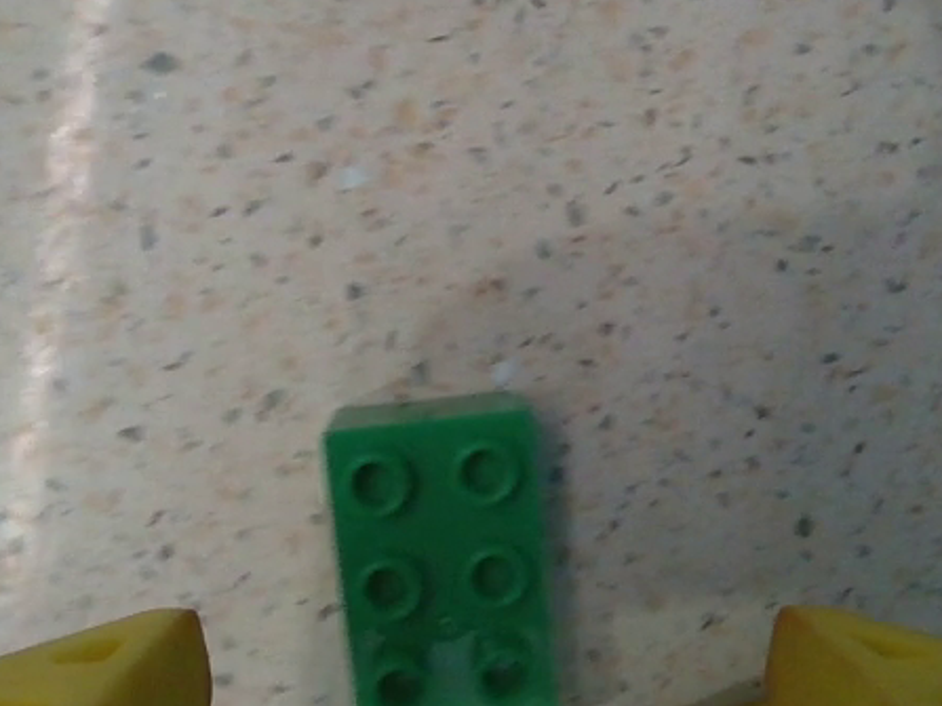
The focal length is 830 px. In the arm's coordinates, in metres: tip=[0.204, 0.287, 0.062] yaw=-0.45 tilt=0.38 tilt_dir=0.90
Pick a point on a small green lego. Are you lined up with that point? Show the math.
Small green lego: at (435, 481)
Where the gripper would land: (465, 554)
Offset right in the picture ≈ -0.004 m
Offset up in the picture ≈ 0.011 m
Picture right, in the arm's axes = (cos(yaw), sin(yaw)) = (cos(-0.45), sin(-0.45)) = (0.900, -0.435)
Picture up, in the arm's axes = (-sin(yaw), cos(yaw)) = (0.435, 0.900)
Move = offset right × picture right + offset up × picture up = -0.004 × (0.900, -0.435) + 0.011 × (0.435, 0.900) = (0.001, 0.012) m
New position = tip + move = (0.204, 0.287) + (0.001, 0.012) = (0.205, 0.299) m
Distance to move = √(0.001² + 0.012²) = 0.012 m
Lined up (within 0.02 m)? 0.012 < 0.02, so yes
